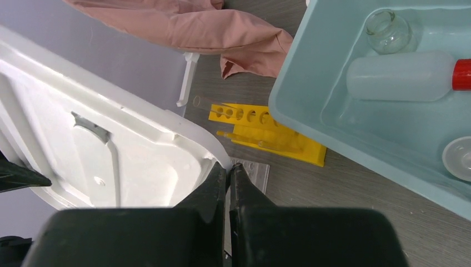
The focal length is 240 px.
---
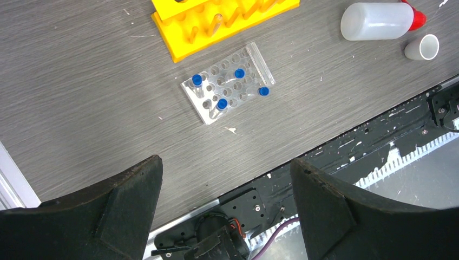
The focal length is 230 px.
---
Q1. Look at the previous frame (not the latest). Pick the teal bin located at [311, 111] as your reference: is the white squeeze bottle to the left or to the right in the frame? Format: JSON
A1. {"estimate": "right"}

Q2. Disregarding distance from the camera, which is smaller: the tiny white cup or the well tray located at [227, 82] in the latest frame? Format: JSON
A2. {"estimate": "tiny white cup"}

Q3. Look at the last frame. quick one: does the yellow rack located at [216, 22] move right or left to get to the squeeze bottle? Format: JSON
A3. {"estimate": "right"}

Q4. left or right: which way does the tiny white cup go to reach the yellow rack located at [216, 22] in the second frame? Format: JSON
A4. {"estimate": "left"}

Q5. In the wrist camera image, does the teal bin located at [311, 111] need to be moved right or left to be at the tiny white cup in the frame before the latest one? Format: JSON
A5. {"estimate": "right"}

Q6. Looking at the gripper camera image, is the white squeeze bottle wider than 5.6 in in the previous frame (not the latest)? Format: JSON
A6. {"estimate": false}

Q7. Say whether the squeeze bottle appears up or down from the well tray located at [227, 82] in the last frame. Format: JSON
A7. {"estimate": "up"}

